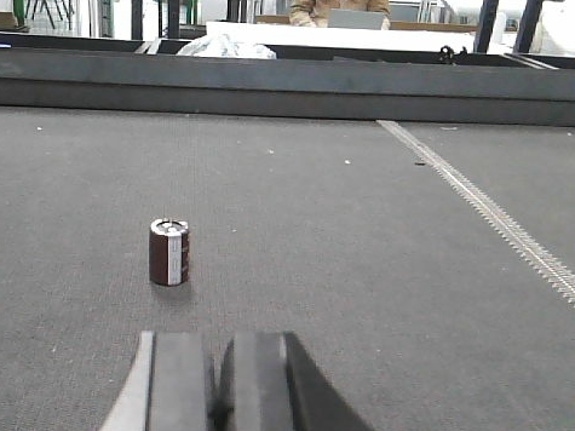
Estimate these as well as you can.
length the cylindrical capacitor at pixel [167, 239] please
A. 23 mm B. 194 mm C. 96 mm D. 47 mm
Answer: D
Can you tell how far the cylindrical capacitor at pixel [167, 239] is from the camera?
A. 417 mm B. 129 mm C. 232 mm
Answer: A
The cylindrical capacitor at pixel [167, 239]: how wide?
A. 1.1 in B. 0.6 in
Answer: A
